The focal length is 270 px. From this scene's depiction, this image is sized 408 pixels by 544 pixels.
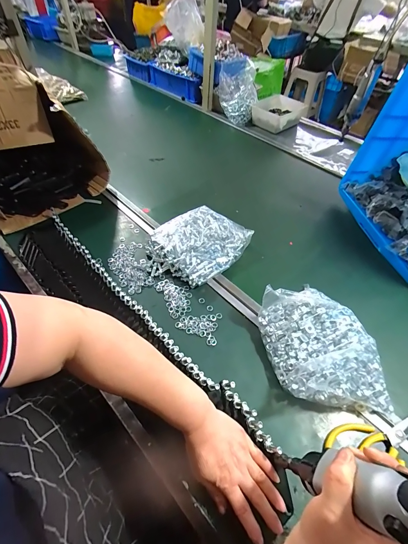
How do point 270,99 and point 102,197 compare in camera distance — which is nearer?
point 102,197

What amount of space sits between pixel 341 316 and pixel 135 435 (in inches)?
15.46

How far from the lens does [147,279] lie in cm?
59.9

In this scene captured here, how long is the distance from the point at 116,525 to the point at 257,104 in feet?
4.473

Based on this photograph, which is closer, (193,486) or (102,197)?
(193,486)

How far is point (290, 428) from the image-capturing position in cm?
43.0

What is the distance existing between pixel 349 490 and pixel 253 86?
1.401 meters

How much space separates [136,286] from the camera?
1.922 ft

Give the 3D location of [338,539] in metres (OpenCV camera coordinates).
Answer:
(0.112, 0.223, 0.229)

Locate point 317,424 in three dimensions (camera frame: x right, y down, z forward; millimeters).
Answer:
(179, 241, 435)

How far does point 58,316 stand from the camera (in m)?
0.294

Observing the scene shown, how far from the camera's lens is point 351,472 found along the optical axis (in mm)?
238

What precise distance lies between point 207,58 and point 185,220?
86.4cm

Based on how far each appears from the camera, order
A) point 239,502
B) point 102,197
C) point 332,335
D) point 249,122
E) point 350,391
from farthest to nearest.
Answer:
point 249,122 → point 102,197 → point 332,335 → point 350,391 → point 239,502

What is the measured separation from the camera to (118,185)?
3.058 ft

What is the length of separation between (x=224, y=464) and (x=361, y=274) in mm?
506

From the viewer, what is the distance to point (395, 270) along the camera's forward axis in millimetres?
653

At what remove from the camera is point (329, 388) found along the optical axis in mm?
429

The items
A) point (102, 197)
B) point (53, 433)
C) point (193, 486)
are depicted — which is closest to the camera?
point (53, 433)

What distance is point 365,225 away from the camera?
0.749 m

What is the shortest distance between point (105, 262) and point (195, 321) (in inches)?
10.14

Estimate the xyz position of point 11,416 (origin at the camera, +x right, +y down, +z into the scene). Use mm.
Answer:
(-177, 133, 253)

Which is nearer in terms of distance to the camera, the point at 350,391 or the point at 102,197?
the point at 350,391
